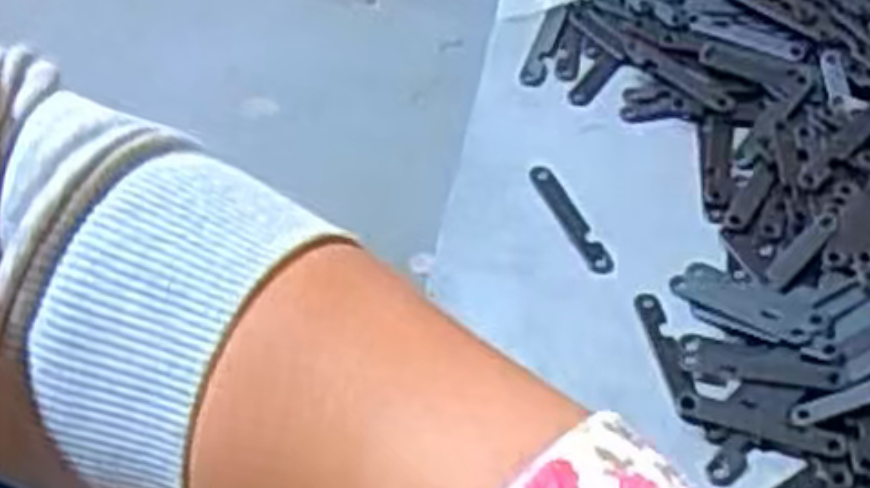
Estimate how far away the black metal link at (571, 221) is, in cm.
47.9
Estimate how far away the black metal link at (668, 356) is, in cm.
44.1
